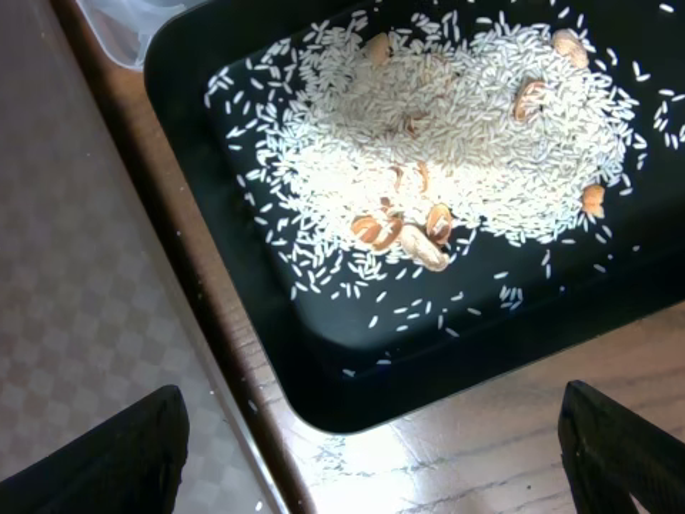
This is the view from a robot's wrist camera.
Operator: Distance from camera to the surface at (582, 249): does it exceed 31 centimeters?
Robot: no
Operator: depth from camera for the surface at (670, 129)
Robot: around 20.9 centimeters
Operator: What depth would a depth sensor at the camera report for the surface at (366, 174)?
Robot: around 22.0 centimeters
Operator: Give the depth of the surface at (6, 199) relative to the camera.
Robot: around 23.9 centimeters
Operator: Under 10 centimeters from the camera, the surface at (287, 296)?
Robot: no
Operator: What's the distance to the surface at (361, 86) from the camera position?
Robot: around 21.7 centimeters
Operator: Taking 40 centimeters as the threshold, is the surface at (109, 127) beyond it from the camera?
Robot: no
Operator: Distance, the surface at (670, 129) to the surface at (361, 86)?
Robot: around 14.7 centimeters
